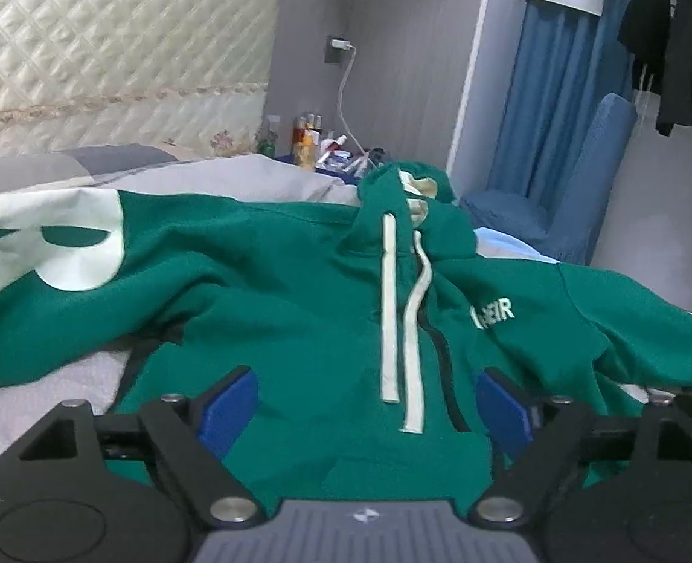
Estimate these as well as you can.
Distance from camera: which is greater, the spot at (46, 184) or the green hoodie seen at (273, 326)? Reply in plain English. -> The spot at (46, 184) is deeper.
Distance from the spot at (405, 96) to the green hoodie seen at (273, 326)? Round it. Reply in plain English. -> 119 cm
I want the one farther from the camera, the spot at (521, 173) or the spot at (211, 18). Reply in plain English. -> The spot at (521, 173) is further away.
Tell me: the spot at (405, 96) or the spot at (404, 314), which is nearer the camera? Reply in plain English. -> The spot at (404, 314), I think.
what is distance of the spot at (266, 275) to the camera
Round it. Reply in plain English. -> The depth is 48 cm.
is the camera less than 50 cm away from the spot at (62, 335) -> Yes.
